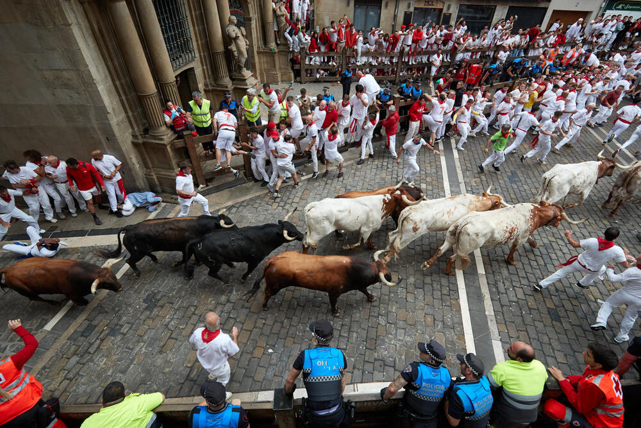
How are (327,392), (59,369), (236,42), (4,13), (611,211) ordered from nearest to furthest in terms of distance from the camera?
(327,392)
(59,369)
(4,13)
(611,211)
(236,42)

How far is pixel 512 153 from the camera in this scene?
40.5ft

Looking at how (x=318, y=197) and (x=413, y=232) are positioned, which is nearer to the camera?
(x=413, y=232)

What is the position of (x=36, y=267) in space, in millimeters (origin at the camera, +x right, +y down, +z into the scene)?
(-5333, 998, 5938)

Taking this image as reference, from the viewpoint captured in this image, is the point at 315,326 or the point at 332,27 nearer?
the point at 315,326

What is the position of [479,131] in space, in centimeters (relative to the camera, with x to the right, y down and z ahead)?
(695, -360, 1388)

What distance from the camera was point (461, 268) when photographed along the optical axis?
290 inches

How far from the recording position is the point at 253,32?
15.2 m

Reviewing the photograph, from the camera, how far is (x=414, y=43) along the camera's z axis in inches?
730

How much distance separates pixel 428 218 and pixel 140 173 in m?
8.27

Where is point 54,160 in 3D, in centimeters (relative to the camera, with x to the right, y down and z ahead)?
(-669, -134, 797)

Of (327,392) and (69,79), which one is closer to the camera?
(327,392)

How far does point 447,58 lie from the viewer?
1995cm

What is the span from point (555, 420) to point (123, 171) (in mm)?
10989

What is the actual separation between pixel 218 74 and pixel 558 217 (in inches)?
494

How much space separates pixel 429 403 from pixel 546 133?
10.6m

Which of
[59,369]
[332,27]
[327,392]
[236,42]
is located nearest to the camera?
[327,392]

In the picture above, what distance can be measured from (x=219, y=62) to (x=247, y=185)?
19.1 ft

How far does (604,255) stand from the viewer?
237 inches

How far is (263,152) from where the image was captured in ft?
31.8

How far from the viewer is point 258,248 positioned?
258 inches

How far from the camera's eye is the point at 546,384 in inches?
179

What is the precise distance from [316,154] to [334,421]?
766cm
